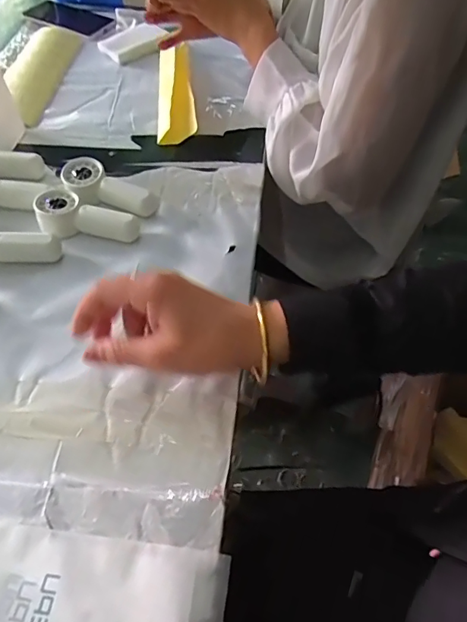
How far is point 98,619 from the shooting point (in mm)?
299

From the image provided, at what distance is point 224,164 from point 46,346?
1.030ft

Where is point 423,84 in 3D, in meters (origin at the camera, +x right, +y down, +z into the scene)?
(0.191, -0.228, 0.471)

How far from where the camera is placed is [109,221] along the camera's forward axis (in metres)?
0.49

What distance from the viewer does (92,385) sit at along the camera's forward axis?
40.3 centimetres

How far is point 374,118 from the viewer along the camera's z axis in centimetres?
49.2

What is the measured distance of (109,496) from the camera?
34.5 centimetres

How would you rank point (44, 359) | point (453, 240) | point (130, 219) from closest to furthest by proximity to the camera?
1. point (44, 359)
2. point (130, 219)
3. point (453, 240)

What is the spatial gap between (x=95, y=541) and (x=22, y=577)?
50 millimetres

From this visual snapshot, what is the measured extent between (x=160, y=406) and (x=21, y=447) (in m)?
0.11

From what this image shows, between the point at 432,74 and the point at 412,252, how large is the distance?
1.07 metres

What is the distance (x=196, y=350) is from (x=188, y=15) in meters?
0.45

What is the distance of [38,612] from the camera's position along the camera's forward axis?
30.2 centimetres

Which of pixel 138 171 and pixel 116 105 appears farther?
pixel 116 105

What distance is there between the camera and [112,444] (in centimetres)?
37.3

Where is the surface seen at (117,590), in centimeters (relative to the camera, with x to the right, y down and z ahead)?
(-7.6, 18.4, 30.8)

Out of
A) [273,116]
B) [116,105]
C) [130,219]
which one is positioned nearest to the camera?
[130,219]

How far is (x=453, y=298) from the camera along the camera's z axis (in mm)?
341

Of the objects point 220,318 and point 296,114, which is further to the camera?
point 296,114

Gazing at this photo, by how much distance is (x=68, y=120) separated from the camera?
2.133ft

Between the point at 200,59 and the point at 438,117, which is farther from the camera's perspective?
the point at 200,59

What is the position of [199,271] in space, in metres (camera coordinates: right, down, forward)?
(-0.036, -0.041, 0.485)

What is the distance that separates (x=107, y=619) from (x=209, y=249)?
0.33 m
